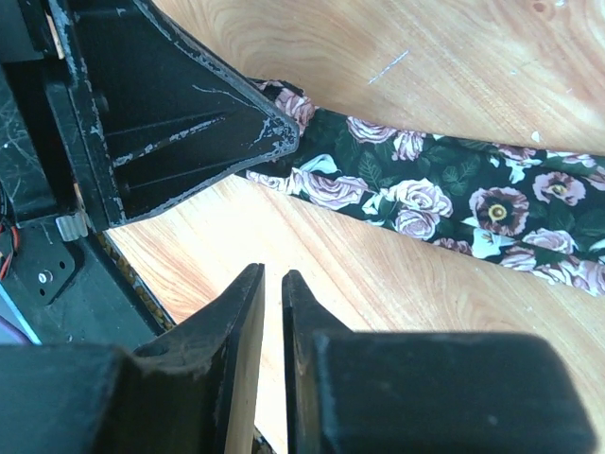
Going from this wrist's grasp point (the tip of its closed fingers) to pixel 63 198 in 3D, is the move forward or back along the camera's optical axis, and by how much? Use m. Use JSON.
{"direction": "back", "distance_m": 0.035}

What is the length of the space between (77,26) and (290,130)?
84 mm

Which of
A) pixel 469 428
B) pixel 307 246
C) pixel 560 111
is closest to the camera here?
pixel 469 428

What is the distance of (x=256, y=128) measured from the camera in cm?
15.4

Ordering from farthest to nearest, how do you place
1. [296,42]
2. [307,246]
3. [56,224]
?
1. [307,246]
2. [296,42]
3. [56,224]

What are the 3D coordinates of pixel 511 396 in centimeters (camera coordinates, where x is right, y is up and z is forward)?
(1.6, -1.3, 3.1)

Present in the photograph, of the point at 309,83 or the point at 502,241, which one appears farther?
the point at 309,83

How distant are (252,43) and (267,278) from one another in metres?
0.132

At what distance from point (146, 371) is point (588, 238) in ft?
0.588

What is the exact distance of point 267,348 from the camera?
0.838 feet

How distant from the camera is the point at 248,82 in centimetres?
14.6

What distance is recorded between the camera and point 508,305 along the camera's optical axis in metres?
0.195

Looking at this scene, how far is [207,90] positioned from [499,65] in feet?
0.407

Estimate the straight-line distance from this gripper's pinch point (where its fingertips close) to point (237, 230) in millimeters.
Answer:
100

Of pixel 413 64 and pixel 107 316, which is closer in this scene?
pixel 413 64

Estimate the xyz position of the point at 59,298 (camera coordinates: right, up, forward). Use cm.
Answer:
(-19.9, -5.8, 32.3)

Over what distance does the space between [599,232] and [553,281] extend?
0.032m

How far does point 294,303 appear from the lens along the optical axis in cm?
10.3

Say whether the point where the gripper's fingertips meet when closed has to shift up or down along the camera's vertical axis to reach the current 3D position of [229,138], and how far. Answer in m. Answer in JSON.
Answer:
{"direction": "up", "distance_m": 0.050}

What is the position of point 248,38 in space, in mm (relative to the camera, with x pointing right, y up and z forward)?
(-29, 100, 213)

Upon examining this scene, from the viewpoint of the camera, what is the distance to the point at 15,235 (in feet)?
1.024

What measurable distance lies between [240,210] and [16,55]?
157 mm

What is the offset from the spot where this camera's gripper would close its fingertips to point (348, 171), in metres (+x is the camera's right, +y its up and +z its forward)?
(0.033, 0.044, 0.048)

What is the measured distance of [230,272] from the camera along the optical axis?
25.3 cm

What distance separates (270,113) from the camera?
15.5cm

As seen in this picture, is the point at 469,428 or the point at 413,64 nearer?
the point at 469,428

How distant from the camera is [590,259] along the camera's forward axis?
168 millimetres
